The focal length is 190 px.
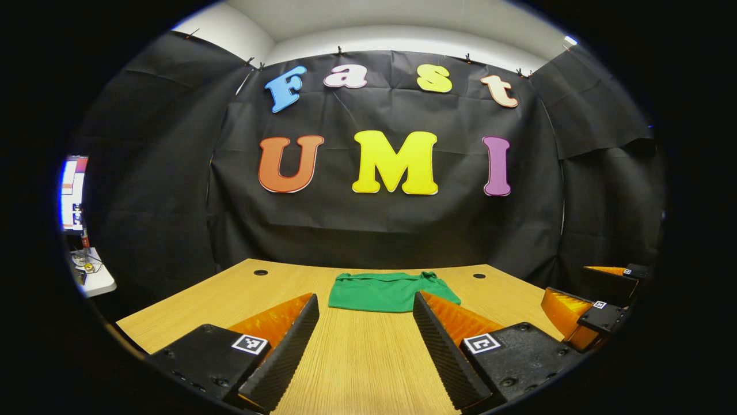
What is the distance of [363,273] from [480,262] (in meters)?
0.554

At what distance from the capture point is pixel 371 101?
2.407ft

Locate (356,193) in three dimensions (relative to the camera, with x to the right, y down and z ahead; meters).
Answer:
(-0.044, -0.079, 0.747)

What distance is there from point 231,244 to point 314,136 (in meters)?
0.723

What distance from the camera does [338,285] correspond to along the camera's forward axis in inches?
21.58

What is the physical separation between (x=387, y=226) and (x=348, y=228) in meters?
0.158

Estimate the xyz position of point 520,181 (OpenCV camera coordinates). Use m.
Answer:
(0.771, -0.166, 0.677)

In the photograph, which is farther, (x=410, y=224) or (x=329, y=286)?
(x=410, y=224)

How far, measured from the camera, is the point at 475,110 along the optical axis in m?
0.720

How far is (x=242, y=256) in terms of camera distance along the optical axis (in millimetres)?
741

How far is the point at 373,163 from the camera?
73.1cm

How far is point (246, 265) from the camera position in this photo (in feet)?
1.970

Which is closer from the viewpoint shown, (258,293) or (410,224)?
(258,293)

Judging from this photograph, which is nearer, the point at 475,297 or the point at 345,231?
the point at 475,297

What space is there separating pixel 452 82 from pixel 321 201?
1.042 meters

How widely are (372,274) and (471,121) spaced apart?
0.934 meters

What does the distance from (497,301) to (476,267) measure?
1.039ft

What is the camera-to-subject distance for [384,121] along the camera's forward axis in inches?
28.75

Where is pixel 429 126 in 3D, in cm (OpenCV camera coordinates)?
(28.8, -44.0, 73.1)

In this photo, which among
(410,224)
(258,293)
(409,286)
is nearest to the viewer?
(258,293)

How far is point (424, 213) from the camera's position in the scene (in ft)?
2.364

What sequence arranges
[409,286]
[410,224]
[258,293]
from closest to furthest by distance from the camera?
[258,293] < [409,286] < [410,224]

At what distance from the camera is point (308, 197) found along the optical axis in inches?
29.57
